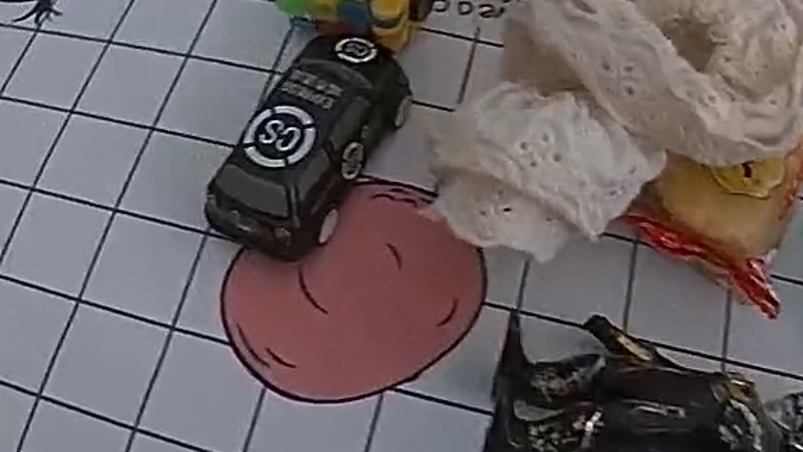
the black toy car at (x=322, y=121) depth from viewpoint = 22 centimetres
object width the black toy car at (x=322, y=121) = 3 centimetres
